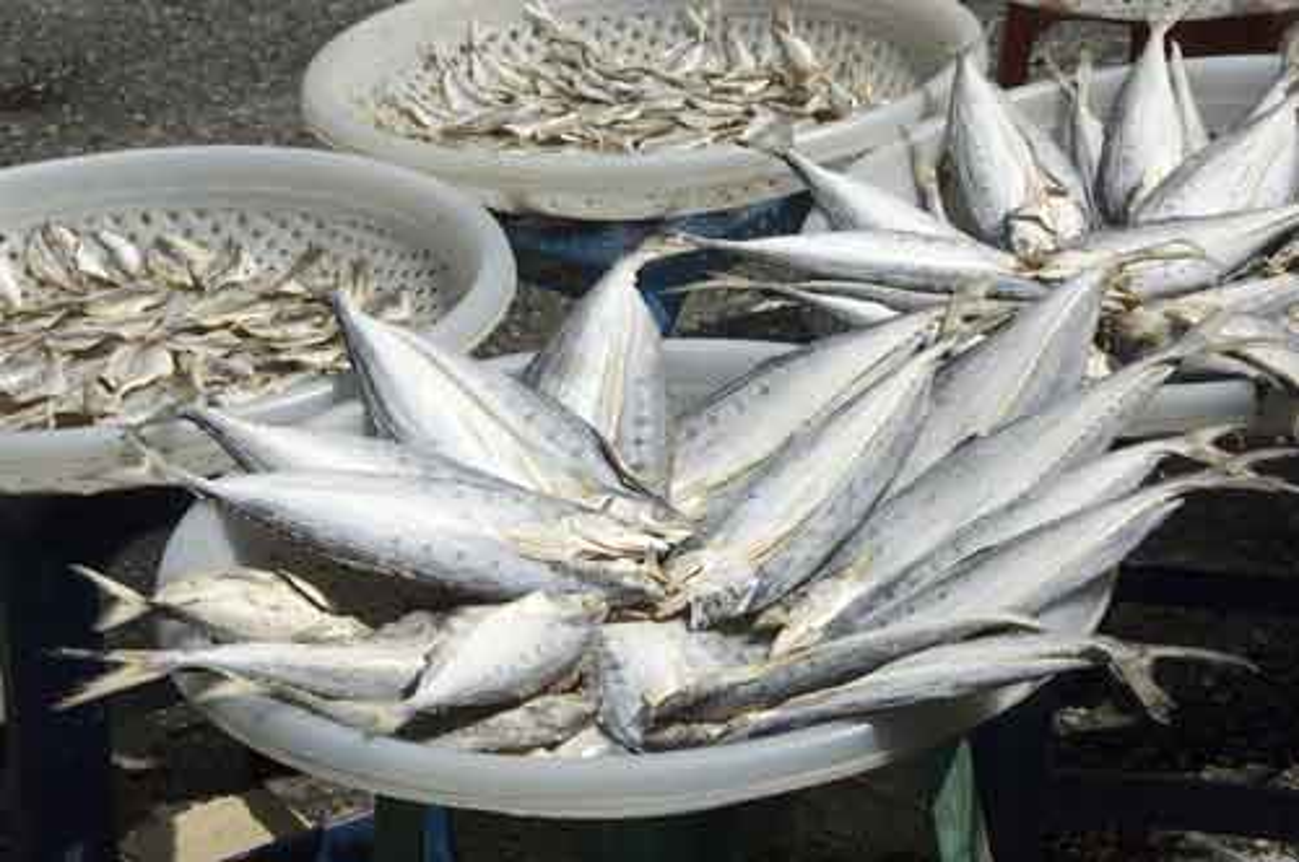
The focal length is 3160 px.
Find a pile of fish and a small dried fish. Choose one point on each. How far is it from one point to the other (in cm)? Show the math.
Pile of fish: at (689, 530), depth ≈ 183.4 cm
Small dried fish: at (232, 606), depth ≈ 178.0 cm
Offset in the image plane ≈ 26.1 cm
Depth offset = 183.4 − 178.0 = 5.4 cm
Distance = √(offset in the image plane² + depth offset²) = √(26.1² + 5.4²) = 26.7 cm
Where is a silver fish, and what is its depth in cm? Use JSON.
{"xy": [957, 681], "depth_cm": 166.9}
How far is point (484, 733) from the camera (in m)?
1.728
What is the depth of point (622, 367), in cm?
197.7
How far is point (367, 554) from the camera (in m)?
1.785
